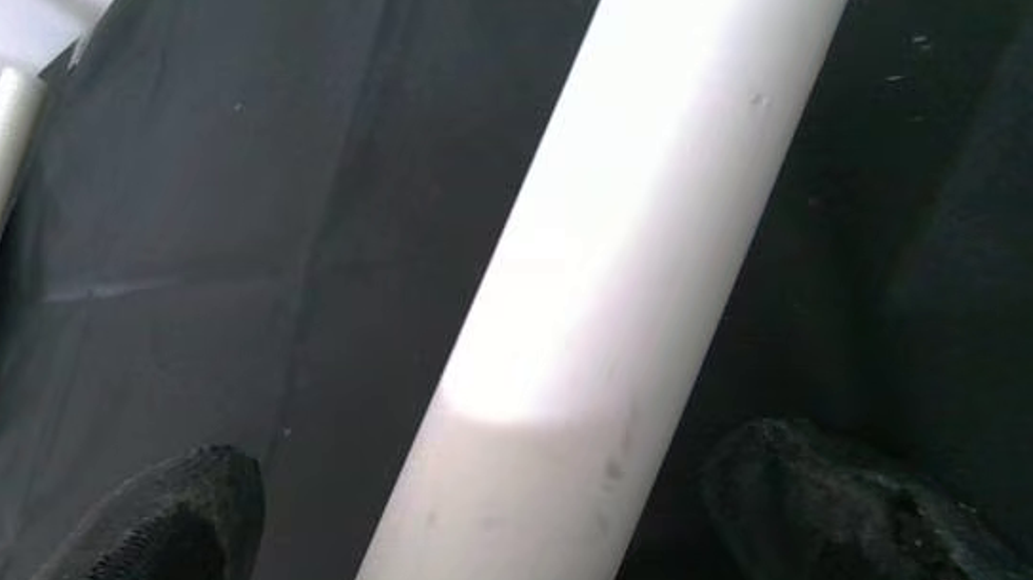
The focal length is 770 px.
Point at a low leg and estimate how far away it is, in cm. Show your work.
Pixel: (594, 360)
Endpoints: (458, 336), (674, 427)
Apparent span = √((674 - 458)² + (427 - 336)²) = 234 px
Real span ≈ 2.9 cm
Depth = focal length · real span / apparent span = 770 · 2.9 / 234 = 9.5 cm
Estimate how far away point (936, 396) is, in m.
0.09
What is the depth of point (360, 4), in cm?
21.9
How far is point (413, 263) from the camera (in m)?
0.17
